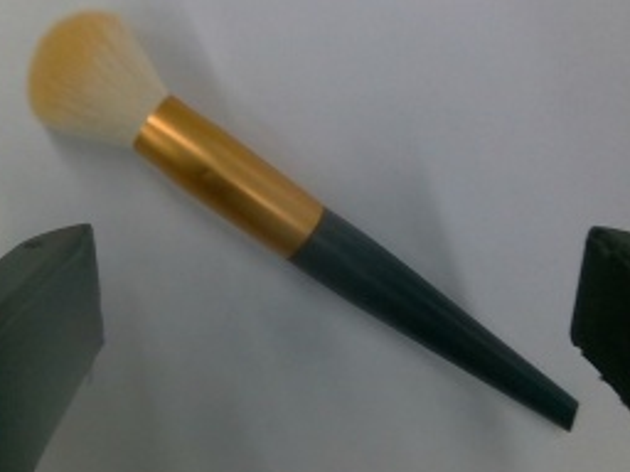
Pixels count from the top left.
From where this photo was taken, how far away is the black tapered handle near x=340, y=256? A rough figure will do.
13 cm
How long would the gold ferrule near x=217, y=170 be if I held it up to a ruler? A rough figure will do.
5 cm
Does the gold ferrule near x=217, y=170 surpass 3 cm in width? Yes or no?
no
